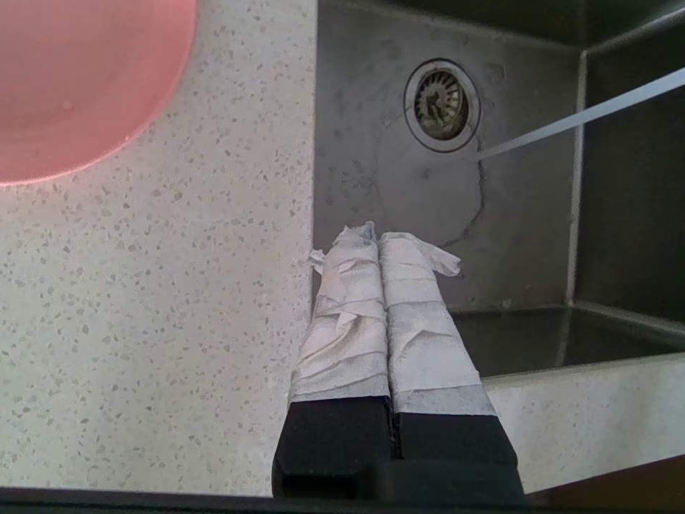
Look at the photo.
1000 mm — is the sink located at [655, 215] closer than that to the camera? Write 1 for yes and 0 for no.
1
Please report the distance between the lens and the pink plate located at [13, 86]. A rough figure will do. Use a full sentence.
Along the camera's viewing axis, the pink plate located at [13, 86] is 227 mm out.
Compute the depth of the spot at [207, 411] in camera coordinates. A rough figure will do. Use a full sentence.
The estimated depth of the spot at [207, 411] from the camera is 282 mm.
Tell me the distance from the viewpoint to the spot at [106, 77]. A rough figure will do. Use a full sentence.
In this image, the depth of the spot at [106, 77] is roughly 241 mm.
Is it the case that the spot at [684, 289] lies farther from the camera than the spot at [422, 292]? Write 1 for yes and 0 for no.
1
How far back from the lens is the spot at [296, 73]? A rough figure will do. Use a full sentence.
The distance between the lens and the spot at [296, 73] is 295 mm.
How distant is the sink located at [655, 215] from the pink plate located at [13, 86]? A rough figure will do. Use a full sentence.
In the real scene, the pink plate located at [13, 86] and the sink located at [655, 215] are separated by 670 mm, point to point.
